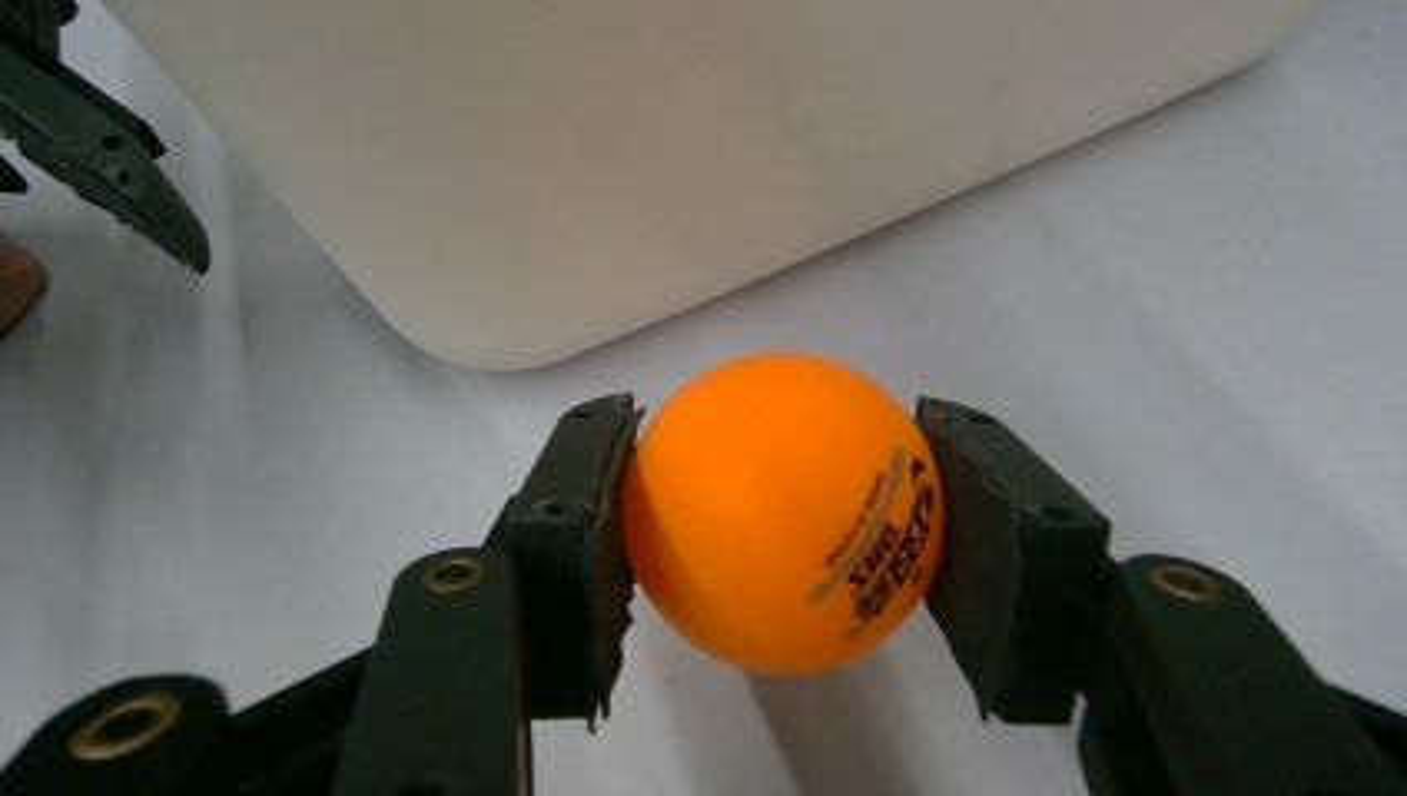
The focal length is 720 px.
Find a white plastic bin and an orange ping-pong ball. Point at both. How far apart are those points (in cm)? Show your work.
White plastic bin: at (665, 150), depth ≈ 12.6 cm
Orange ping-pong ball: at (774, 505), depth ≈ 6.4 cm
Difference in the image plane ≈ 5.4 cm
Depth difference = 12.6 − 6.4 = 6.2 cm
Straight-line distance = √(difference in the image plane² + depth difference²) = √(5.4² + 6.2²) = 8.2 cm
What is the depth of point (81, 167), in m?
0.12
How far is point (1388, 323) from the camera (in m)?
0.15
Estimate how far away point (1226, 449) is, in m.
0.14
